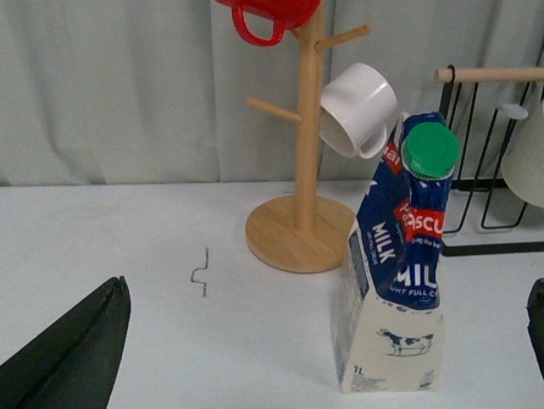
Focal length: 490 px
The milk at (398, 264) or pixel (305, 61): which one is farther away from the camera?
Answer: Looks like pixel (305, 61).
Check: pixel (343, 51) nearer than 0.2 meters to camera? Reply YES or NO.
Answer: NO
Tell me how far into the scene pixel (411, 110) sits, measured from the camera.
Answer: Close to 0.545 meters.
